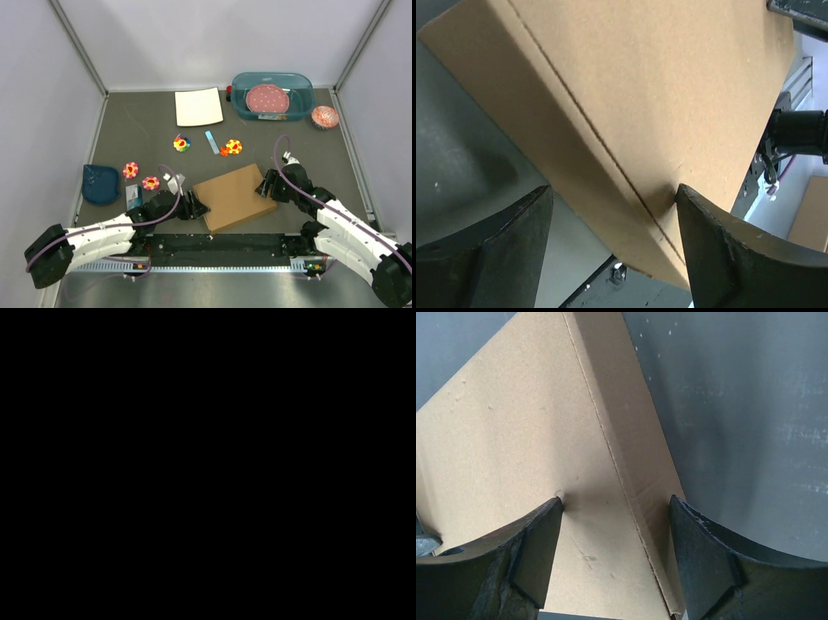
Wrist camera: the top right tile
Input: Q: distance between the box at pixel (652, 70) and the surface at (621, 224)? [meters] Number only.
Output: 0.077
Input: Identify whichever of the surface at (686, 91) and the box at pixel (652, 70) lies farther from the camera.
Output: surface at (686, 91)
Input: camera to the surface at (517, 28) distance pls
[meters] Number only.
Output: 0.083
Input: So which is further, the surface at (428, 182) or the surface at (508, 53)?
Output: surface at (428, 182)
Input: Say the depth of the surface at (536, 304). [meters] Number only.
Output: 0.168
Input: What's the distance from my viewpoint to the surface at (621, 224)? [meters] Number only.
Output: 0.154
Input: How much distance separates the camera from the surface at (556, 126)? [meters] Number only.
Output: 0.110
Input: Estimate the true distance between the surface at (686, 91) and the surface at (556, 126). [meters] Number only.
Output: 0.073
